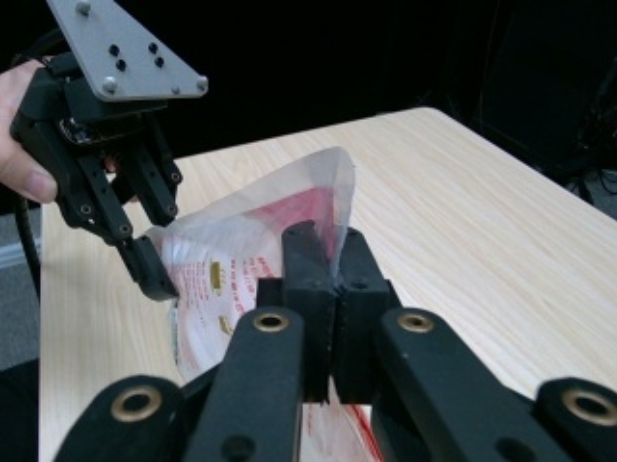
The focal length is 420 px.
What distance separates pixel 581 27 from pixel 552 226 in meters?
1.136

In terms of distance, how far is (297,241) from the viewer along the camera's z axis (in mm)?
105

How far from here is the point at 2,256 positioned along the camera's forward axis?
3.815ft

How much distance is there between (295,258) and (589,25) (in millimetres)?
1561

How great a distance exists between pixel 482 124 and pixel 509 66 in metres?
0.215

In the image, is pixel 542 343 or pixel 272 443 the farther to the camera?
pixel 542 343

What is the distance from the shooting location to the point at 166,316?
1.193 ft

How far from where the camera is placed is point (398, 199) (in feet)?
1.660

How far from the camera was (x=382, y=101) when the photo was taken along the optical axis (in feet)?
5.183

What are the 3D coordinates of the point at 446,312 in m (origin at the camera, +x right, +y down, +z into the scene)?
(0.122, 0.073, 0.382)

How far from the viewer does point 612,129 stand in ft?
5.323

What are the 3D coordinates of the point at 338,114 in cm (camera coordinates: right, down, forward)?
(10.5, -42.1, 152.1)

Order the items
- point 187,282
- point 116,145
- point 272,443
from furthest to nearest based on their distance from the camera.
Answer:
point 116,145, point 187,282, point 272,443

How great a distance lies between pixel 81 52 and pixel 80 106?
0.032 m

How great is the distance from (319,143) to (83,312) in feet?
1.233

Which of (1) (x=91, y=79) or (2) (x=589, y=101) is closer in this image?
(1) (x=91, y=79)

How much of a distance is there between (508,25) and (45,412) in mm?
1573

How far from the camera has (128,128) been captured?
0.233 m

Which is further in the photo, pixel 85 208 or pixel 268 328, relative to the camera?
pixel 85 208

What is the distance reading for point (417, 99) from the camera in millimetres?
1547

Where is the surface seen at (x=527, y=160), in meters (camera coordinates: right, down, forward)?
(0.786, -0.254, 1.555)

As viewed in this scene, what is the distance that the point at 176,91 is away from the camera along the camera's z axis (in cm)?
20.6

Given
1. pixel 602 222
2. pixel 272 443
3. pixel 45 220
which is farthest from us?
pixel 602 222
